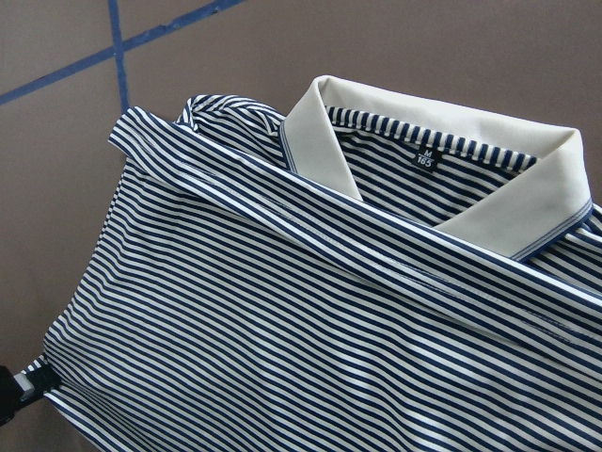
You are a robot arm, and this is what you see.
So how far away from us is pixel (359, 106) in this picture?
About 26.9 cm
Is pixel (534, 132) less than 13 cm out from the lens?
No
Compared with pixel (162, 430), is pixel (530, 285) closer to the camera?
Yes
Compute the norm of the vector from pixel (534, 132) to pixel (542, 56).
About 5.3 cm
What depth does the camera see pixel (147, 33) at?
About 36.0 cm
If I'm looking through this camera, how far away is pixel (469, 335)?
About 23.7 cm
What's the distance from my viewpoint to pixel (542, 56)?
About 25.3 cm
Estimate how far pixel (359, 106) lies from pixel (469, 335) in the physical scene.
About 14.8 cm
